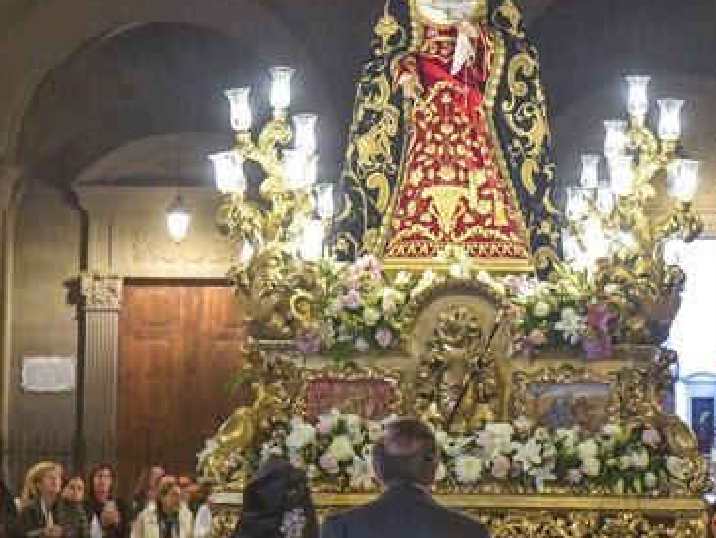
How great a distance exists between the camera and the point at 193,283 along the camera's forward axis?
76.4ft

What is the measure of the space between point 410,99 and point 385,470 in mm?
6667

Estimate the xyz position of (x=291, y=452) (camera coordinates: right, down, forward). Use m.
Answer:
(-0.35, 0.95, 11.74)

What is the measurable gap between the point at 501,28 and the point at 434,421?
111 inches

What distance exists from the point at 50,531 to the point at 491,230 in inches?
130

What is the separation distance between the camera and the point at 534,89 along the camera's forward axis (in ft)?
44.4

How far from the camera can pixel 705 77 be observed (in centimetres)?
2166

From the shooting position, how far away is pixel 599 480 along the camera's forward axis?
11.6 meters

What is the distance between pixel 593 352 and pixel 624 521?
3.38 ft

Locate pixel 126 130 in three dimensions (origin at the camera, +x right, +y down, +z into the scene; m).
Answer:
(-2.36, -1.41, 23.04)

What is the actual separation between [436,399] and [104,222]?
37.6 ft

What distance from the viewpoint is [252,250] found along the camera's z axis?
41.5 ft

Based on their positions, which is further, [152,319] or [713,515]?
[152,319]

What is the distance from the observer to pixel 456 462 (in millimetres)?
11514

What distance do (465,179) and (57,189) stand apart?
1070 centimetres

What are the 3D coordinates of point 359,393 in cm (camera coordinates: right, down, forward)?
(1, 68, 1222)

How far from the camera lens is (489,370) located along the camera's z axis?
39.5ft

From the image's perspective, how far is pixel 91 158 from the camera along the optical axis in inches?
911

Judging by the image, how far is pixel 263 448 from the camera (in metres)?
11.8

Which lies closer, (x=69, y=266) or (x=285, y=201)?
(x=285, y=201)

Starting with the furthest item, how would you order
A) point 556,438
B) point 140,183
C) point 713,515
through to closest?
point 140,183, point 713,515, point 556,438

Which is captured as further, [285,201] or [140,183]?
[140,183]

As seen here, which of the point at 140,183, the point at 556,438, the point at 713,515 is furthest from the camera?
the point at 140,183
